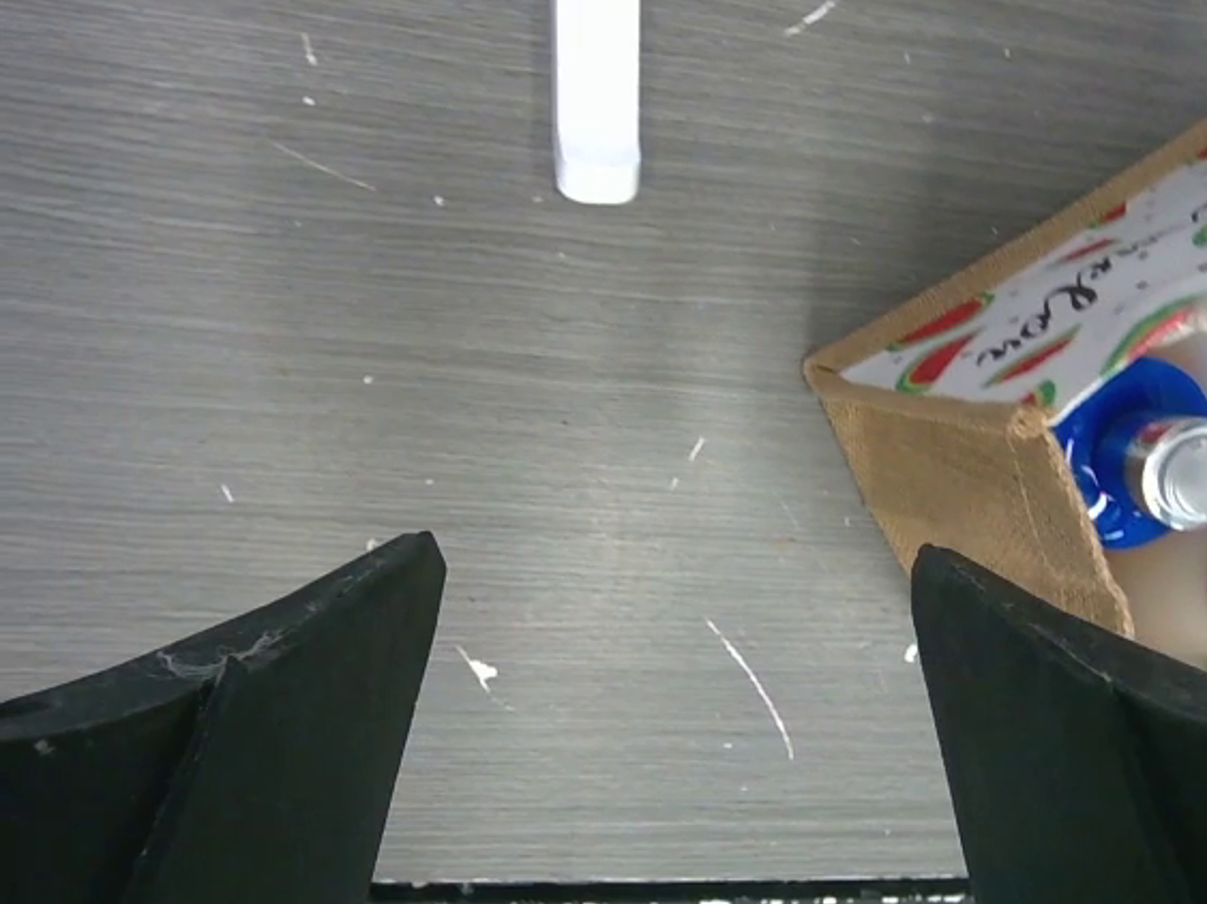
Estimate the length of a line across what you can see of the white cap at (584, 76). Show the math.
Physical span ~ 2.9 cm
Opposite edges: (556, 76), (637, 76)
Span in pixels = 637 - 556 = 81 px
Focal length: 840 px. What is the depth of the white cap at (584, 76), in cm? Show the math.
Distance = focal length * physical span / span in pixels = 840 * 2.9 / 81 = 30.1 cm
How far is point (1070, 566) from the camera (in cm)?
22.0
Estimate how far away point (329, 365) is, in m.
0.32
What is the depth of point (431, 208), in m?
0.32
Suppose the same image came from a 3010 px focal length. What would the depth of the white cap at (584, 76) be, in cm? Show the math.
Distance = focal length * physical span / span in pixels = 3010 * 2.9 / 81 = 107.8 cm
